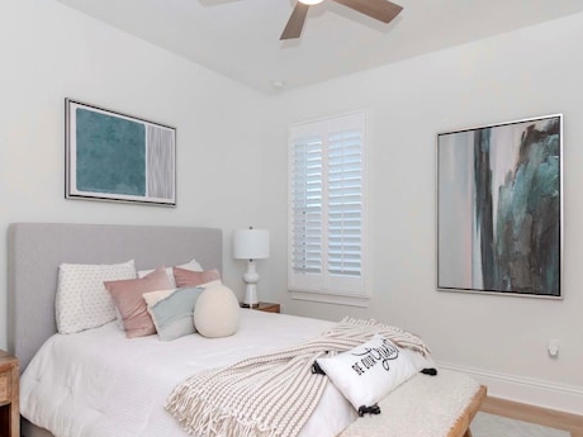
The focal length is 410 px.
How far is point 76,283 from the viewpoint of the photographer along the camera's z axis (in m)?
2.60

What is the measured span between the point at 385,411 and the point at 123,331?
1656 mm

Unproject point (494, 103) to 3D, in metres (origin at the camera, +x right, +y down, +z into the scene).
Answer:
(1.57, -0.89, 3.19)

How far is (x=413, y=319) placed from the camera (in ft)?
11.4

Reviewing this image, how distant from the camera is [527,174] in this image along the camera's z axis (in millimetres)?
2971

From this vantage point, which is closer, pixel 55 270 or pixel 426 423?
pixel 426 423

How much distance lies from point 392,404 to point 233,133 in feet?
10.5

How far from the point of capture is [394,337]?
7.19 feet

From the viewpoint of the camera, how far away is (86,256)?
110 inches

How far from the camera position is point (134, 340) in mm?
2303

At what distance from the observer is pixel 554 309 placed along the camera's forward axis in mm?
2882

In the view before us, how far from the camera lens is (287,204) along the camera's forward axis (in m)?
4.30

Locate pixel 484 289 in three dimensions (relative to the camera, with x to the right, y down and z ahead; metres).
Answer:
(1.49, 0.55, 3.13)

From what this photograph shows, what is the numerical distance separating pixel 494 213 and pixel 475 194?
0.67 ft

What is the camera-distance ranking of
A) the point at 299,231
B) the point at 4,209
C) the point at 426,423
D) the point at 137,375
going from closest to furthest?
1. the point at 426,423
2. the point at 137,375
3. the point at 4,209
4. the point at 299,231

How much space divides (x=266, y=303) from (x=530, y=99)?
2.91 metres

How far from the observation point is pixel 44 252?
8.45 feet

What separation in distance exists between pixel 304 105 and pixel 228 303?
254cm

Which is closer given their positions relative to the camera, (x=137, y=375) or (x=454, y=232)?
(x=137, y=375)

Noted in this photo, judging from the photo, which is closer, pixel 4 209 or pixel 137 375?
pixel 137 375

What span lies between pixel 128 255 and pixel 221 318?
43.5 inches

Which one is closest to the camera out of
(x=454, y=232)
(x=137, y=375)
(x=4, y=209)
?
(x=137, y=375)

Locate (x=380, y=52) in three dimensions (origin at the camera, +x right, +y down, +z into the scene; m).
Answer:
(0.75, -1.38, 3.48)
